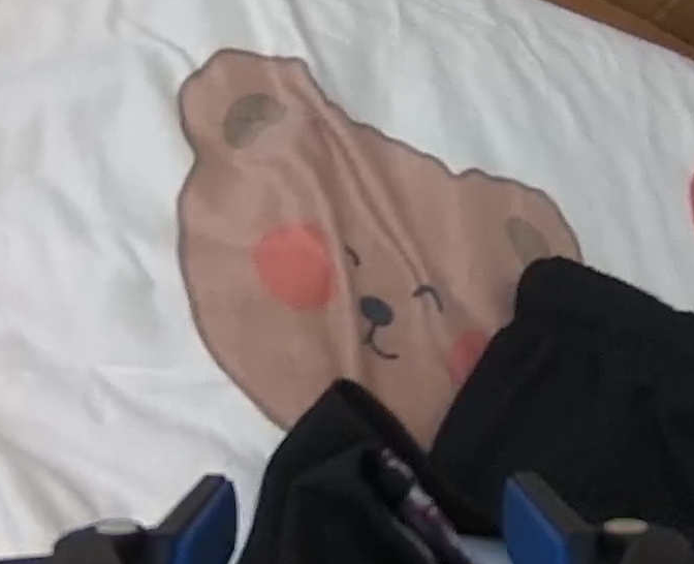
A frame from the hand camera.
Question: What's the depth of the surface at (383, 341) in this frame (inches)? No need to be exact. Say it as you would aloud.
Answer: twelve inches

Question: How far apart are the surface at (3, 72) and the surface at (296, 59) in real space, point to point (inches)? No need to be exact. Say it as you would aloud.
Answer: five inches

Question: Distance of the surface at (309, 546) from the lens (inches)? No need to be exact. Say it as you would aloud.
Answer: nine inches

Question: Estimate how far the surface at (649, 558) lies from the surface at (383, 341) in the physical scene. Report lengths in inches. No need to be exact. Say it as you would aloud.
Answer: nine inches

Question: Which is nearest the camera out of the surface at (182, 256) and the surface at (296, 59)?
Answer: the surface at (182, 256)

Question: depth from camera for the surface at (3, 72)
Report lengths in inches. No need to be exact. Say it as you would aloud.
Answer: eleven inches

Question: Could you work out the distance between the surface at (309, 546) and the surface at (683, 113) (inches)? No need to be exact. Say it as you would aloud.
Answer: fifteen inches

